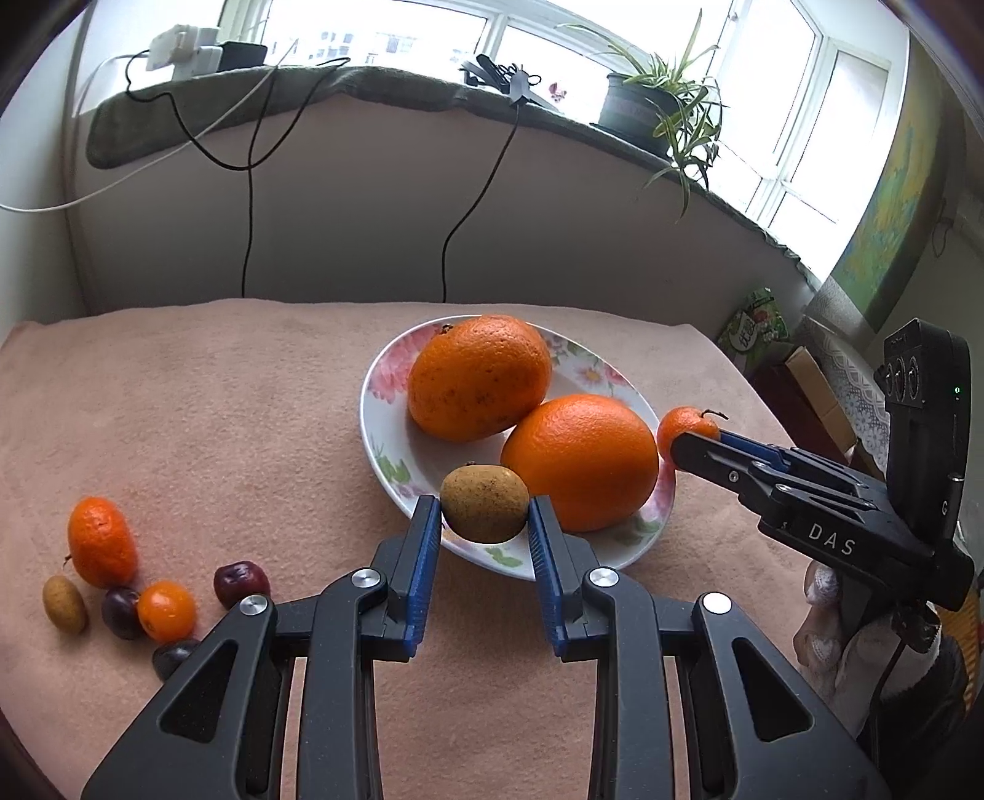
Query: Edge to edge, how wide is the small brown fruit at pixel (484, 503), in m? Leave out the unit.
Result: 0.027
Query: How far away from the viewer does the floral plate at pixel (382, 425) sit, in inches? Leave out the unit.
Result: 6.8
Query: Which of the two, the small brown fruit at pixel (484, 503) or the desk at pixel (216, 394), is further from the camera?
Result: desk
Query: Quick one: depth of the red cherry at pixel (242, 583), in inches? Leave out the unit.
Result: 4.3
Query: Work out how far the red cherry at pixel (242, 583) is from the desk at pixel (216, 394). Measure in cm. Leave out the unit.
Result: 12.2
